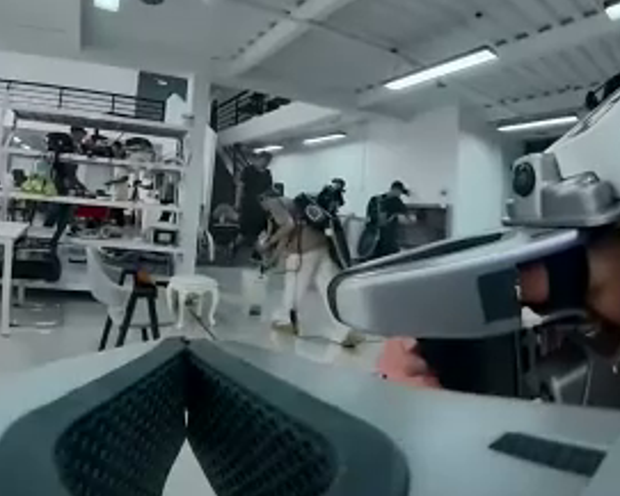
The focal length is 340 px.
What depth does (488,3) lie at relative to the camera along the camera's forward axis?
255.6cm

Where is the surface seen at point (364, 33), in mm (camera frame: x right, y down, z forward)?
(675, -2082, 3161)

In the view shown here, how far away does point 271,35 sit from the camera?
3.050 m

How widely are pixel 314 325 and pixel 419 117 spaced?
3.942 m

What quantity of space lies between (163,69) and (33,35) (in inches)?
63.17

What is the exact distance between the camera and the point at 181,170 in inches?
129.55

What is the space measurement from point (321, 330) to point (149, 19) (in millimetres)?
3398

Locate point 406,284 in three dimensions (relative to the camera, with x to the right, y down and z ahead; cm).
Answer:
(3.9, 1.5, 15.0)

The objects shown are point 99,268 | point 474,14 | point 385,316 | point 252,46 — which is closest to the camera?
point 385,316

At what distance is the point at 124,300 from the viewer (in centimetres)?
162.2

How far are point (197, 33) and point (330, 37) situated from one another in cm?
141.4

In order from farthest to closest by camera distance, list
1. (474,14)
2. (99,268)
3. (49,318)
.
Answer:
(474,14) > (49,318) > (99,268)

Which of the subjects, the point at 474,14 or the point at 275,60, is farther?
the point at 275,60

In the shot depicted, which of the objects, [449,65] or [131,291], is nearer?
[131,291]

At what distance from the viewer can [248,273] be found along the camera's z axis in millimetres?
3717

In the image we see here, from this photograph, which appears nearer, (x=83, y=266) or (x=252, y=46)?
(x=83, y=266)

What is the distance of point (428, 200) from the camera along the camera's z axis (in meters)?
5.481

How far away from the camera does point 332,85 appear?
15.388 feet

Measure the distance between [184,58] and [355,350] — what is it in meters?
3.570

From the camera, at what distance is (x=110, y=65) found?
9.916ft

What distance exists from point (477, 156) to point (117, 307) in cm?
550.4

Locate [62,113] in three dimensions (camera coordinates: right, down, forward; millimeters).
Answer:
(-2256, -1220, 2473)

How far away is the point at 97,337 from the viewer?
2.300 meters
